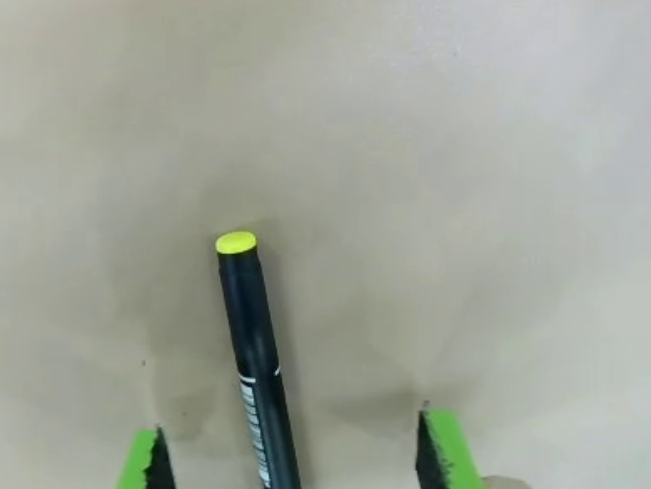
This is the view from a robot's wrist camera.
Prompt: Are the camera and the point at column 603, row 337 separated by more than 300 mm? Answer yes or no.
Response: No

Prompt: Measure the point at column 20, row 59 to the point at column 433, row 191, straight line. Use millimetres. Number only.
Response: 99

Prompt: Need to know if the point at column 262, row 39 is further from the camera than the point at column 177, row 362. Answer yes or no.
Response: No

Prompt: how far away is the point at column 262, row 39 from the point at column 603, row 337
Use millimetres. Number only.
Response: 119

